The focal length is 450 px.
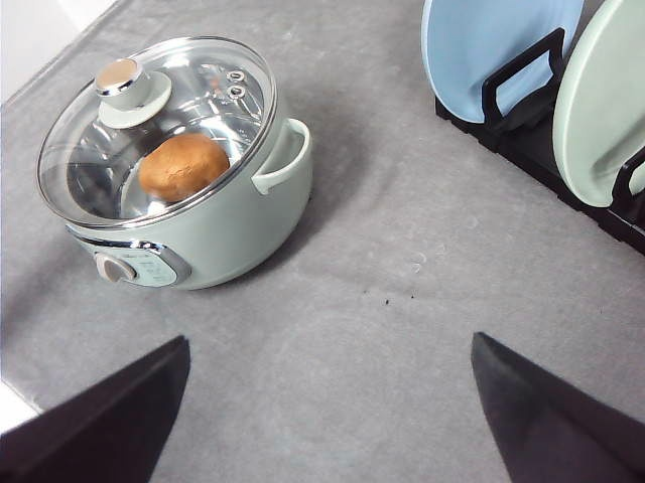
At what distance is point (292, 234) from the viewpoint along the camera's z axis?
49.6 cm

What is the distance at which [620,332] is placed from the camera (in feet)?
1.220

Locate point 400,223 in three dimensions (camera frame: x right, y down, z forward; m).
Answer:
(0.073, -0.017, 0.473)

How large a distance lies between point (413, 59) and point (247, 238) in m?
0.352

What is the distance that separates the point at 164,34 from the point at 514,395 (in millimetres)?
854

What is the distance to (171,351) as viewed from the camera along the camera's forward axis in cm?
11.1

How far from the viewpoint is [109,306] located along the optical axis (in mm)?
503

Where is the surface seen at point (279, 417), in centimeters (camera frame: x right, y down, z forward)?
(-4.4, 15.4, 39.6)

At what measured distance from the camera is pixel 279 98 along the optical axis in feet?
1.366

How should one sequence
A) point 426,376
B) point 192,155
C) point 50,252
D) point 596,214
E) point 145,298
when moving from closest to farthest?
point 426,376
point 596,214
point 192,155
point 145,298
point 50,252

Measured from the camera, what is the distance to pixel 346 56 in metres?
0.639

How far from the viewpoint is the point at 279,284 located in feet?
1.529

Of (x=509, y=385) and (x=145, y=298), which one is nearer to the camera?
(x=509, y=385)

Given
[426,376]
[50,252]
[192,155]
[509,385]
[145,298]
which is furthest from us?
[50,252]

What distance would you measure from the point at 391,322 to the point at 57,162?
1.190ft

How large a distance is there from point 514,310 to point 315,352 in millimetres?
180

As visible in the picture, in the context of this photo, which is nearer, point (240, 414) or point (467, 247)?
point (240, 414)

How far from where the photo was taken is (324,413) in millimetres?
389

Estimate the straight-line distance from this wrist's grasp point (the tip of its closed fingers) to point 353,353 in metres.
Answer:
0.295

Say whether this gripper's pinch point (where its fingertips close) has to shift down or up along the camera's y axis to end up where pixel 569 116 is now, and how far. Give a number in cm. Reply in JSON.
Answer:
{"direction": "up", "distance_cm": 12.0}

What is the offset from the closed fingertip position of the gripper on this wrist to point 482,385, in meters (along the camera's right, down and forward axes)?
(0.037, 0.007, -0.009)

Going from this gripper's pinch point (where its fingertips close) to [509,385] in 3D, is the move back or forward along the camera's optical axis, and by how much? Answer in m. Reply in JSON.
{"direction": "back", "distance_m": 0.024}

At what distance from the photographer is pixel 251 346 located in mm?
437

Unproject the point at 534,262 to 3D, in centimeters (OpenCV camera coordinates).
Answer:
(18.7, 2.0, 42.0)

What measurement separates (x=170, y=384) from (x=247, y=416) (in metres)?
0.320

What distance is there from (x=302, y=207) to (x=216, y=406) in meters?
0.207

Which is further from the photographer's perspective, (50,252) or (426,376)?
(50,252)
